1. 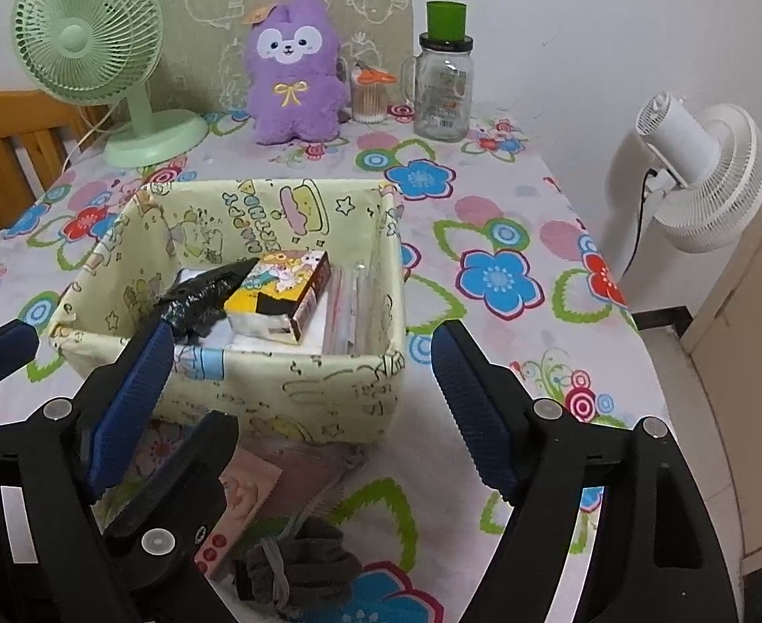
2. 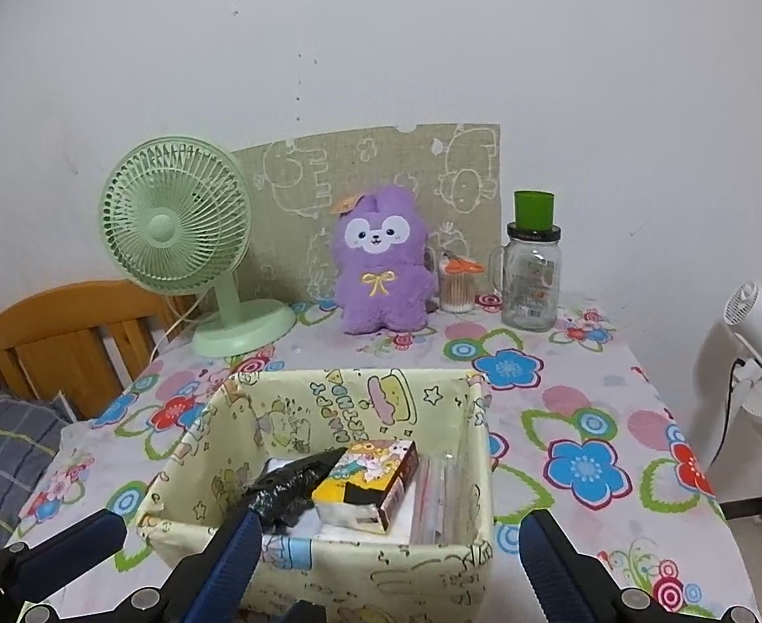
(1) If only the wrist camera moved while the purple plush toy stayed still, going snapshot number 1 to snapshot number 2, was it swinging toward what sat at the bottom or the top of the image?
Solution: the top
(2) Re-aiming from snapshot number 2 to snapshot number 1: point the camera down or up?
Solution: down
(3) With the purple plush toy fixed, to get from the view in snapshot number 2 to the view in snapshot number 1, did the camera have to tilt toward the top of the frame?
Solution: no
